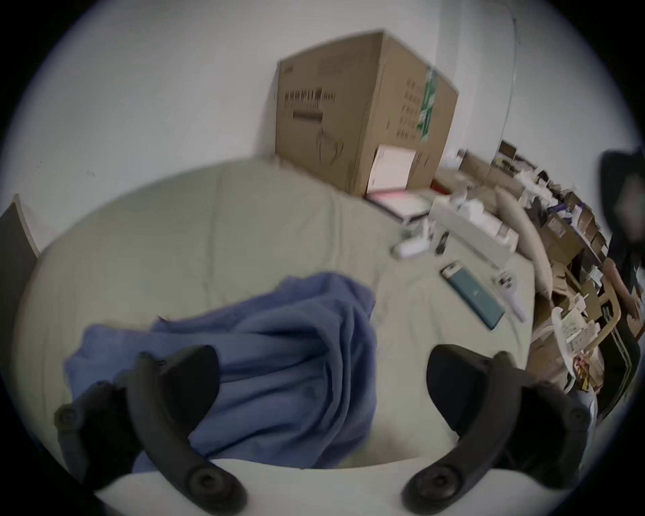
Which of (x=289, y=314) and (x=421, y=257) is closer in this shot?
(x=289, y=314)

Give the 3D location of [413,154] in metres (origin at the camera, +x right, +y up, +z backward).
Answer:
(0.317, 0.370, -0.560)

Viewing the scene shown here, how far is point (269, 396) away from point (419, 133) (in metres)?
0.775

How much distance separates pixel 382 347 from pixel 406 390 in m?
0.065

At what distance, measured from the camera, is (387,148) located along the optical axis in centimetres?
48.6

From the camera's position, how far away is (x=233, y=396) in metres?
0.146

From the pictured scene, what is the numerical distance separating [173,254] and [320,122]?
580mm

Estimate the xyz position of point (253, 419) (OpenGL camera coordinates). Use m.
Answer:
(-0.068, -0.156, -0.134)

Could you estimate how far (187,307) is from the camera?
225 mm

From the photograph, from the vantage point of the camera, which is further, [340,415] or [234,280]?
[234,280]

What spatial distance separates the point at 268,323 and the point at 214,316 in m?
0.084

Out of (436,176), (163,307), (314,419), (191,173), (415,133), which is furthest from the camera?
(436,176)

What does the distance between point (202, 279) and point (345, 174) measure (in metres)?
0.476

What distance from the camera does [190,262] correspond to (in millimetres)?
288

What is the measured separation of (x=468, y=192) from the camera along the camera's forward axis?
0.820 m

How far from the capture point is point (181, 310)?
0.717 feet

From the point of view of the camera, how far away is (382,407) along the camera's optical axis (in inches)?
6.46

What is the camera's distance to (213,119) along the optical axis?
59.8 cm

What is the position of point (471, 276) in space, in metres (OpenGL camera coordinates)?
(0.325, -0.039, -0.337)

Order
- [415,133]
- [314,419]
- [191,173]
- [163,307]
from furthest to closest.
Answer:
[191,173]
[415,133]
[163,307]
[314,419]

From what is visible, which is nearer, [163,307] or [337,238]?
[163,307]

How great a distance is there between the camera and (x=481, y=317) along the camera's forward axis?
262mm

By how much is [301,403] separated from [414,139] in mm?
735
